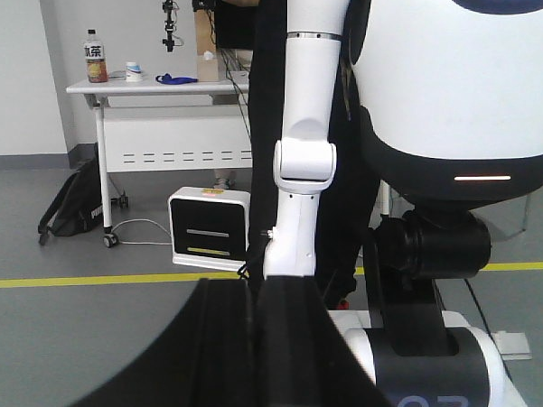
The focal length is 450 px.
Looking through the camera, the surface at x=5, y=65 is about 304 centimetres away.
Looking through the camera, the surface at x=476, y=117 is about 59 centimetres away.
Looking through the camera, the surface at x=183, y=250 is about 203 centimetres away.
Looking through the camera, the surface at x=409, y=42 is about 59 centimetres away.
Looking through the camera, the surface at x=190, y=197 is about 193 centimetres away.
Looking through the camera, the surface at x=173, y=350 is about 8 centimetres away.
